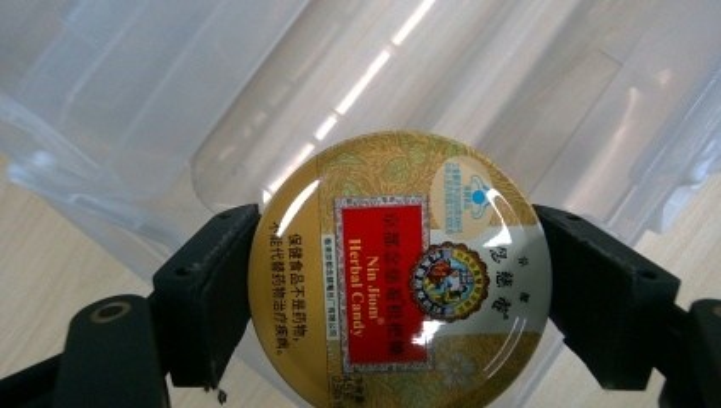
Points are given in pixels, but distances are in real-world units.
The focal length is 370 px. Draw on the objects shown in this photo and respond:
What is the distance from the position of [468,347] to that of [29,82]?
0.979ft

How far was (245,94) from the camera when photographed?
8.84 inches

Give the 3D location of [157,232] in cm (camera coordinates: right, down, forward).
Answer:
(-12.3, 1.7, 22.2)

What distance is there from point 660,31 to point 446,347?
0.248m

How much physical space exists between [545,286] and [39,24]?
317 millimetres

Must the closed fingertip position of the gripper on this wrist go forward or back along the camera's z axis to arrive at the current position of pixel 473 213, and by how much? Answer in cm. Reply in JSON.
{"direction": "back", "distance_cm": 3.5}

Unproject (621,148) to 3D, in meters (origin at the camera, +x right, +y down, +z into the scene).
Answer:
(0.151, -0.032, 0.212)

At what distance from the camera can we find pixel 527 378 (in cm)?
20.6

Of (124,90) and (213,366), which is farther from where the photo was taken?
(124,90)

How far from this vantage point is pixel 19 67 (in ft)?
0.764

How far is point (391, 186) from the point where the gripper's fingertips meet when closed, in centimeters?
3.7

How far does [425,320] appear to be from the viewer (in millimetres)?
78

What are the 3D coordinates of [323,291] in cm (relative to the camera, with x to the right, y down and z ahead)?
(-0.8, 1.9, 7.9)

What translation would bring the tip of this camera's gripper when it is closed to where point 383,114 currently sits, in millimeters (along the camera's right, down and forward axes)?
(4, -61, 106)

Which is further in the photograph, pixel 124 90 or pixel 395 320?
pixel 124 90

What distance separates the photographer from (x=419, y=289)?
7.8cm

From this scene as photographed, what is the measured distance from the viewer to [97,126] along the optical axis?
0.228m

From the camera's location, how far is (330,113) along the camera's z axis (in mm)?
221

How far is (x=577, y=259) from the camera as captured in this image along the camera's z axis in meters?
0.080

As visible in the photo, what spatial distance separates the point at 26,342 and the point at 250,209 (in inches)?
9.11

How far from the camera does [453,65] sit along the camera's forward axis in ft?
0.720

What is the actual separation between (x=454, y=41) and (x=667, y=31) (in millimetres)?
124

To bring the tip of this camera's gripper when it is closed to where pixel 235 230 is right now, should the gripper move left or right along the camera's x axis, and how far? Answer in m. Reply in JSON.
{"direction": "left", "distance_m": 0.038}

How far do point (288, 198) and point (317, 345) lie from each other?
0.106 feet

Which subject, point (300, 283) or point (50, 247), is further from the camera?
point (50, 247)
